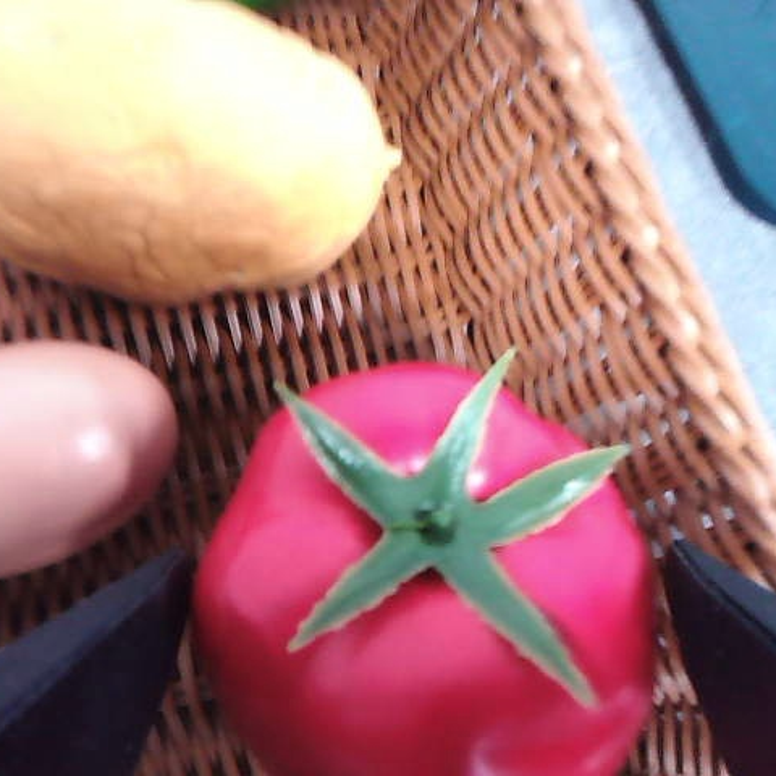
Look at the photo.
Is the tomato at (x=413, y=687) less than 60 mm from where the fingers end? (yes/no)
yes
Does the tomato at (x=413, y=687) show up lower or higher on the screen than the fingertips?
lower
